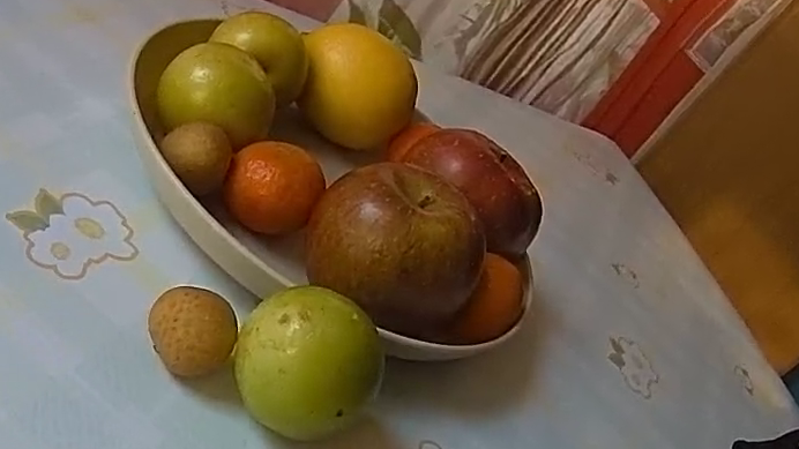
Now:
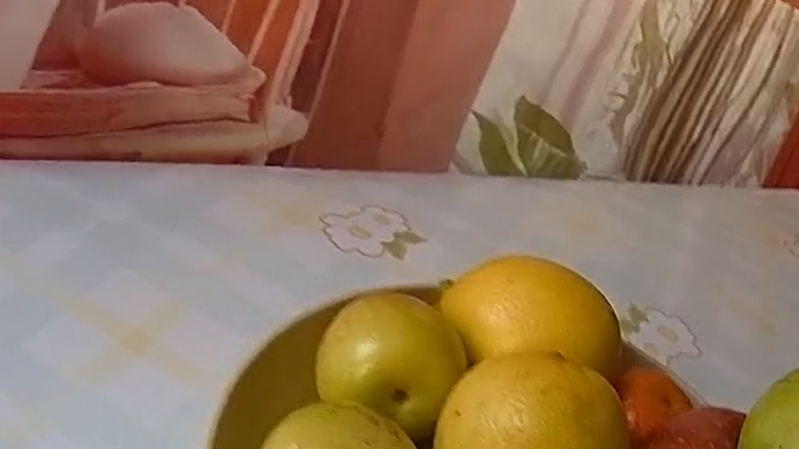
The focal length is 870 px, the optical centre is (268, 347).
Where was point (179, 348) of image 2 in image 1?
[115, 28]
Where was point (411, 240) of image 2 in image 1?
hidden
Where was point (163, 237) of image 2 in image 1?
out of view
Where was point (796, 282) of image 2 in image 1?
[576, 173]
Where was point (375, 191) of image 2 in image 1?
[264, 3]
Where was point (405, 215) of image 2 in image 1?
hidden
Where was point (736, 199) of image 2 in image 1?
[543, 113]
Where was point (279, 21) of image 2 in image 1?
out of view
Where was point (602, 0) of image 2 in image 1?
out of view
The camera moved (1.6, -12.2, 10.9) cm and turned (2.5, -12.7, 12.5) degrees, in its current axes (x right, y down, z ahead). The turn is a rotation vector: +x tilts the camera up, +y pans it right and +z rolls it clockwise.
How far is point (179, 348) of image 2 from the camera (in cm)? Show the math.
In image 1: (115, 28)
Lens distortion: too large to triangulate
Depth by eye ≈ 28.9 cm
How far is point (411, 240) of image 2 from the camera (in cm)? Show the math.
In image 1: hidden, so can't triangulate
Depth by eye ≈ 36.7 cm
